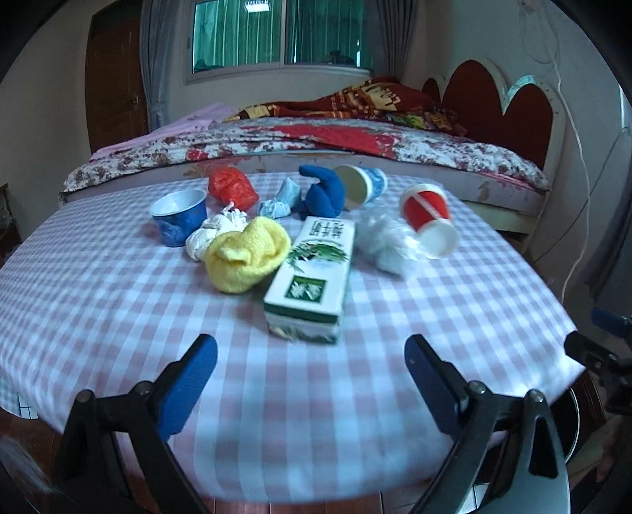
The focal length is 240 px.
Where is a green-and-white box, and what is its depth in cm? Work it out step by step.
Position in the image: (312, 277)
Endpoints: (276, 272), (347, 283)
Size in the image = sqrt((347 - 276)^2 + (283 - 272)^2) = 72 px
Physical size ≈ 5.3 cm
Depth = focal length * physical size / size in the image = 240 * 5.3 / 72 = 17.7 cm
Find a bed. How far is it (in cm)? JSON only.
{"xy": [316, 135], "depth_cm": 54.7}
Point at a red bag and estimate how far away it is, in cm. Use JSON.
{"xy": [231, 188], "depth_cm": 32.4}
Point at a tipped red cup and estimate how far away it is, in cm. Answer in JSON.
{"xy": [429, 216], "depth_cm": 23.7}
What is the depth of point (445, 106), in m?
1.126
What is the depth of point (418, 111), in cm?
107.5
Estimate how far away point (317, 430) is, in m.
0.122
